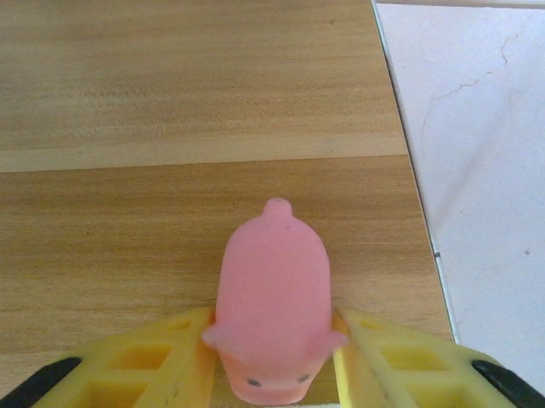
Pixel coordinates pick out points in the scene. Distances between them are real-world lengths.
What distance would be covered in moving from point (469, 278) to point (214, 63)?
0.253 meters

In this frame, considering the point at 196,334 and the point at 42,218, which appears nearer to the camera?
the point at 196,334

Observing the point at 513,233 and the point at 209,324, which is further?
the point at 513,233

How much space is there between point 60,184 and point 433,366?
0.415 feet

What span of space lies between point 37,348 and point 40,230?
3.8 centimetres

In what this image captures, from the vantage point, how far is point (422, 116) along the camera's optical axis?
12.85 inches

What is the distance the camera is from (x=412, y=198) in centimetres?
11.7

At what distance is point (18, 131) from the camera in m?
0.128

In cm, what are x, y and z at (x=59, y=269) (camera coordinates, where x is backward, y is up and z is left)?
(-10.8, -2.1, 6.9)

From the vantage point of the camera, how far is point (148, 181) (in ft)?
0.392

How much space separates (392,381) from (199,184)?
0.086 metres

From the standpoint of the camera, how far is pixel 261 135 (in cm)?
12.7

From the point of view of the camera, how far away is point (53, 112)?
5.16 inches

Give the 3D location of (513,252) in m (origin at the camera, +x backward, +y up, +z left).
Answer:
(-0.275, -0.041, -0.202)

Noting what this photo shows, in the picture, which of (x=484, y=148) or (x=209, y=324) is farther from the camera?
(x=484, y=148)

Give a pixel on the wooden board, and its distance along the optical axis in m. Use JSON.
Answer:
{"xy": [111, 238], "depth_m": 0.111}

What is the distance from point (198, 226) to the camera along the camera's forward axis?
11.3 cm

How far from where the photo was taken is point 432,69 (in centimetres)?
34.9
